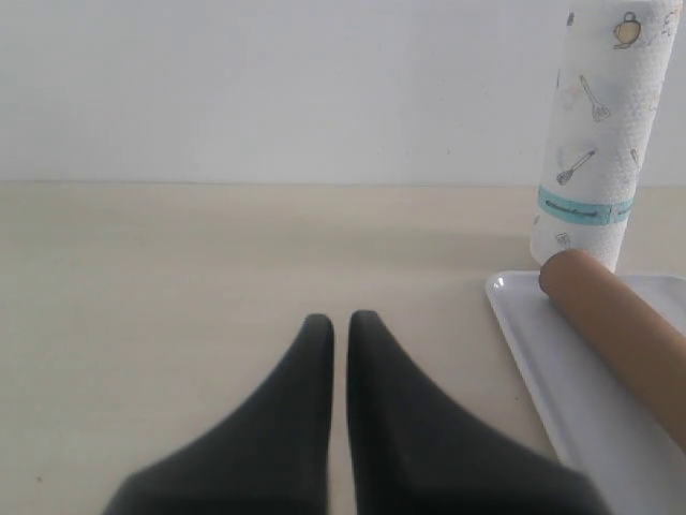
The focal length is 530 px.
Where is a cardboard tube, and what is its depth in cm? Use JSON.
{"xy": [637, 342], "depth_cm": 37.0}
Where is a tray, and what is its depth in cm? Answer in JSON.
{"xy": [606, 437], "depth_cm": 34.0}
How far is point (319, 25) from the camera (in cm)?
60.3
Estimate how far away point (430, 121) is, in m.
0.66
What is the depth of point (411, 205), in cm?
65.0
